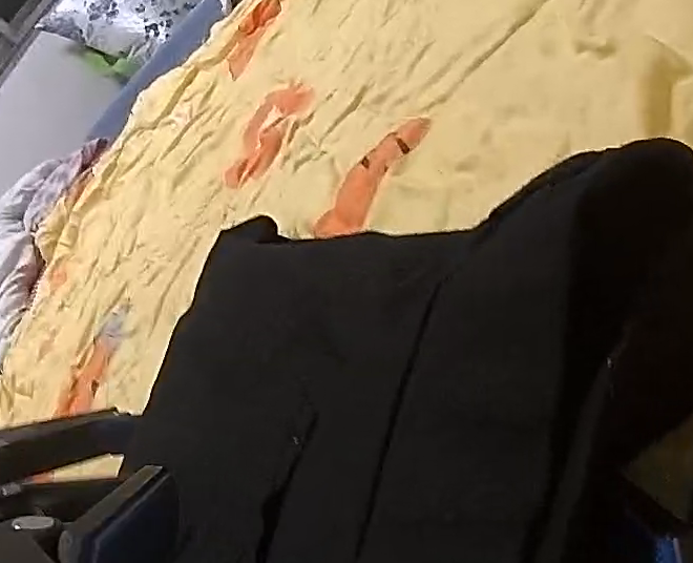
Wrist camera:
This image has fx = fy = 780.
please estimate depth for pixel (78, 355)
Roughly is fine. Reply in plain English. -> It's 66 centimetres away.
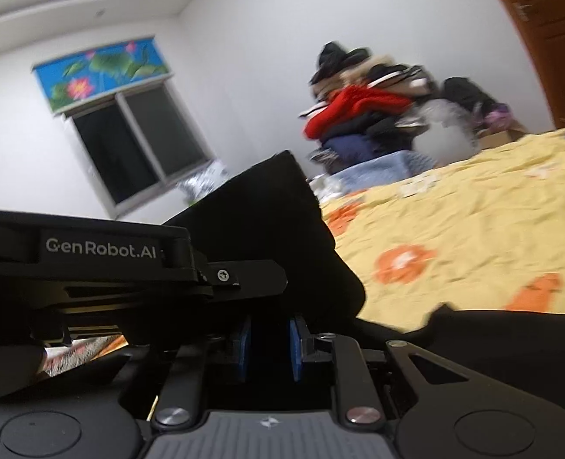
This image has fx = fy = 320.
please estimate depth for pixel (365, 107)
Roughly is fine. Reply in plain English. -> It's 172 centimetres away.
